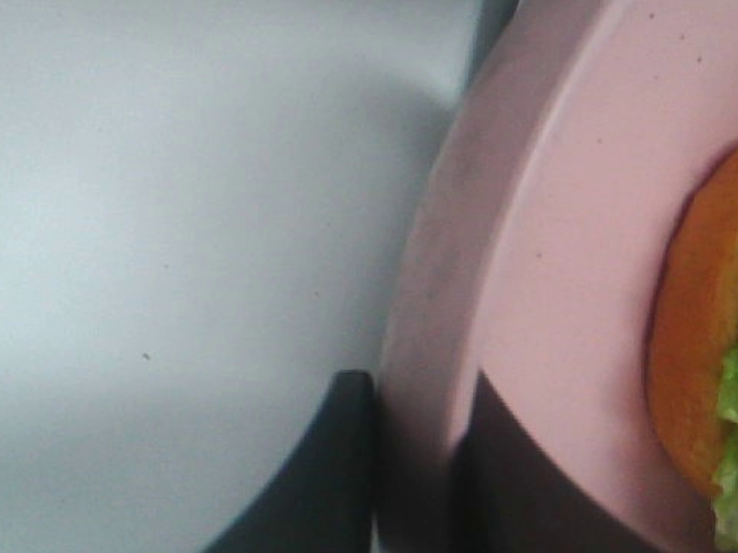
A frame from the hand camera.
> From where this photo was taken, how far away is the spot at column 479, row 176? Give it in cm.
Approx. 9.1 cm.
> Which object, the spot at column 667, row 120 or the spot at column 370, row 490, has more distance to the camera?
The spot at column 667, row 120.
> Which of the spot at column 153, row 115 and the spot at column 299, row 496 is at the greater distance from the camera?
The spot at column 153, row 115.
> If I drew a straight line from the spot at column 238, row 196 to the spot at column 479, row 176, how long would it be? Give it in cm.
Approx. 14.7 cm.
